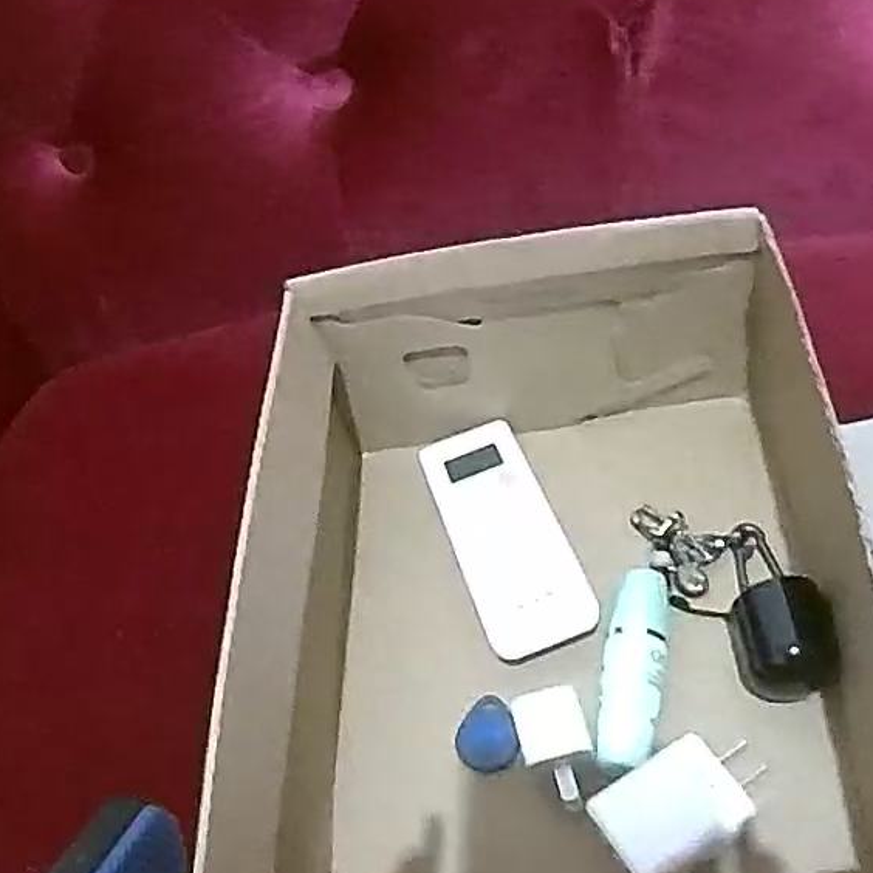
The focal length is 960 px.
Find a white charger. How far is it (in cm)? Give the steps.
Pixel: (675, 811)
Opposite edges: (613, 853), (731, 774)
Apparent size = √((731 - 613)² + (853 - 774)²) = 142 px
Real size ≈ 5.1 cm
Distance from the camera = focal length × real size / apparent size = 960 × 5.1 / 142 = 34.5 cm
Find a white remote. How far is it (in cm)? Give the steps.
Pixel: (510, 556)
Opposite edges: (457, 561), (558, 520)
Apparent size = √((558 - 457)² + (561 - 520)²) = 109 px
Real size ≈ 4.7 cm
Distance from the camera = focal length × real size / apparent size = 960 × 4.7 / 109 = 41.4 cm
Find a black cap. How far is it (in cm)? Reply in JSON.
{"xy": [783, 633], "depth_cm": 35.9}
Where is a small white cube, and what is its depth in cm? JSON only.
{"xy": [551, 723], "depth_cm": 35.7}
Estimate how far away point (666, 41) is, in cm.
48.8
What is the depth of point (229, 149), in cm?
53.2
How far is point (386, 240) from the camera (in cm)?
57.7
